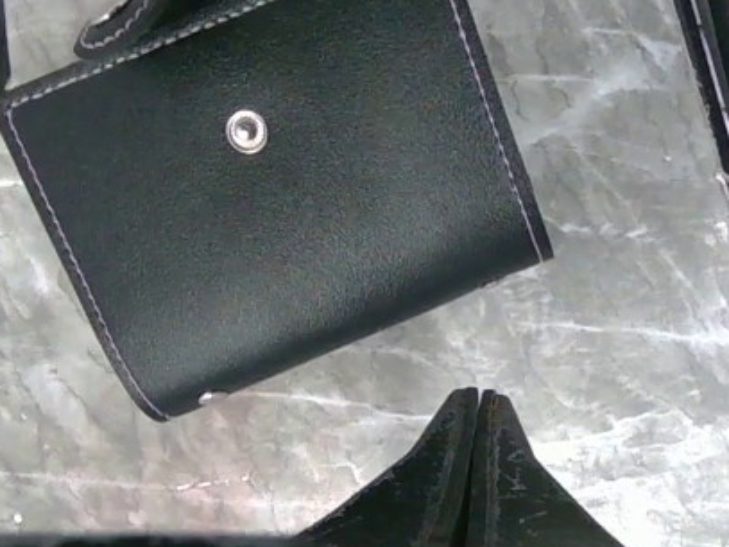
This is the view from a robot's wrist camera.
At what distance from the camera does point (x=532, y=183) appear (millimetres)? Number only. 185
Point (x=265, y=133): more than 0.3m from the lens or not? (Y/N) N
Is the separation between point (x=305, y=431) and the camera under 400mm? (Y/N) Y
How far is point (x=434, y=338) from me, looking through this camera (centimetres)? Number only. 19.5
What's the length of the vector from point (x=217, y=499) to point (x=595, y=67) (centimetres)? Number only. 14.7
